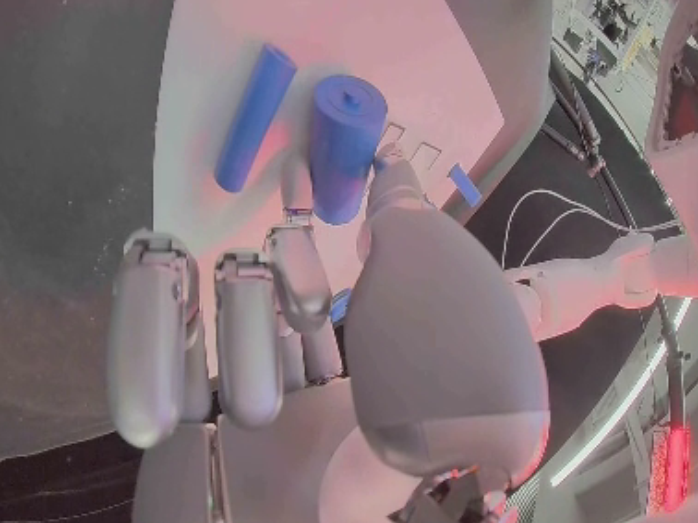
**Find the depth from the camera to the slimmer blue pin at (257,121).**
86mm.

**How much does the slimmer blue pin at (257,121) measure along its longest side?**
50mm.

